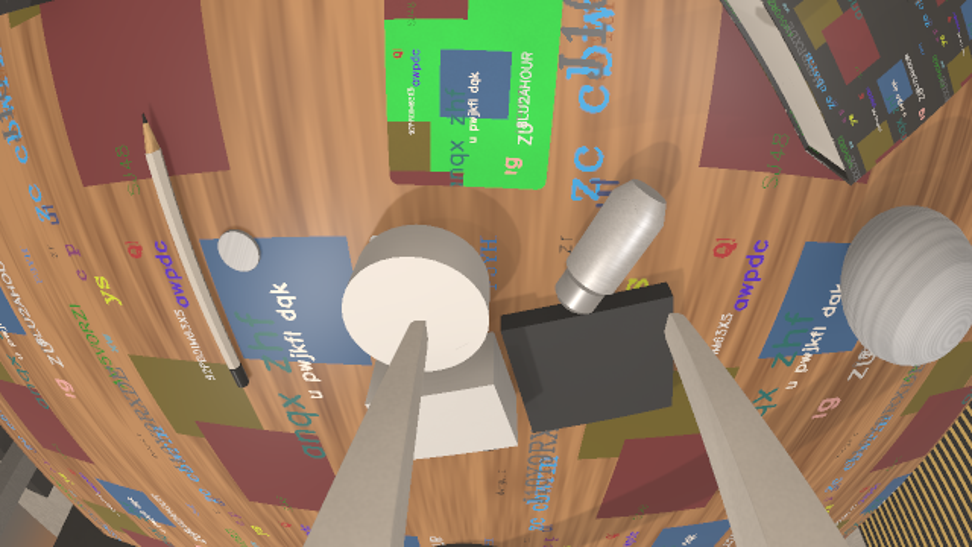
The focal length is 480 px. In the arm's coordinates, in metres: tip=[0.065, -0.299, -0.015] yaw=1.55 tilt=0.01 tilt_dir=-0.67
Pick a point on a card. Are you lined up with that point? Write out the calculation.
Card: pixel (471, 90)
Spot straight below the gripper: (524, 159)
Gap right in the image ~ -0.016 m
Gap up in the image ~ 0.024 m
Image right, in the arm's axes = (cos(yaw), sin(yaw)) = (cos(1.55), sin(1.55)) = (0.021, 1.000)
Image up, in the arm's axes = (-sin(yaw), cos(yaw)) = (-1.000, 0.021)
Move = gap right * image right + gap up * image up = -0.016 * (0.021, 1.000) + 0.024 * (-1.000, 0.021) = (-0.024, -0.015) m
Goal = tip + move = (0.065, -0.299) + (-0.024, -0.015) = (0.041, -0.314) m
Distance to move = sqrt((-0.024)**2 + (-0.015)**2) = 0.028 m
Lined up (within 0.02 m)? 0.028 >= 0.02, so no
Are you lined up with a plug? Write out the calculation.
Plug: pixel (611, 245)
Spot straight below the gripper: (524, 159)
Gap right in the image ~ 0.028 m
Gap up in the image ~ -0.023 m
Image right, in the arm's axes = (cos(yaw), sin(yaw)) = (cos(1.55), sin(1.55)) = (0.021, 1.000)
Image up, in the arm's axes = (-sin(yaw), cos(yaw)) = (-1.000, 0.021)
Move = gap right * image right + gap up * image up = 0.028 * (0.021, 1.000) + (-0.023) * (-1.000, 0.021) = (0.024, 0.028) m
Goal = tip + move = (0.065, -0.299) + (0.024, 0.028) = (0.089, -0.271) m
Distance to move = sqrt(0.024**2 + 0.028**2) = 0.037 m
Lined up (within 0.02 m)? 0.037 >= 0.02, so no
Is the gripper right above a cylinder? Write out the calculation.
Cylinder: pixel (418, 289)
Spot straight below the gripper: (524, 159)
Gap right in the image ~ -0.036 m
Gap up in the image ~ -0.039 m
Image right, in the arm's axes = (cos(yaw), sin(yaw)) = (cos(1.55), sin(1.55)) = (0.021, 1.000)
Image up, in the arm's axes = (-sin(yaw), cos(yaw)) = (-1.000, 0.021)
Move = gap right * image right + gap up * image up = -0.036 * (0.021, 1.000) + (-0.039) * (-1.000, 0.021) = (0.038, -0.037) m
Goal = tip + move = (0.065, -0.299) + (0.038, -0.037) = (0.103, -0.336) m
Distance to move = sqrt(0.038**2 + (-0.037)**2) = 0.053 m
Lined up (within 0.02 m)? 0.053 >= 0.02, so no
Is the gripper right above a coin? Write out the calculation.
Coin: pixel (239, 249)
Spot straight below the gripper: (524, 159)
Gap right in the image ~ -0.113 m
Gap up in the image ~ -0.032 m
Image right, in the arm's axes = (cos(yaw), sin(yaw)) = (cos(1.55), sin(1.55)) = (0.021, 1.000)
Image up, in the arm's axes = (-sin(yaw), cos(yaw)) = (-1.000, 0.021)
Move = gap right * image right + gap up * image up = -0.113 * (0.021, 1.000) + (-0.032) * (-1.000, 0.021) = (0.030, -0.114) m
Goal = tip + move = (0.065, -0.299) + (0.030, -0.114) = (0.095, -0.413) m
Distance to move = sqrt(0.030**2 + (-0.114)**2) = 0.118 m
Lined up (within 0.02 m)? 0.118 >= 0.02, so no
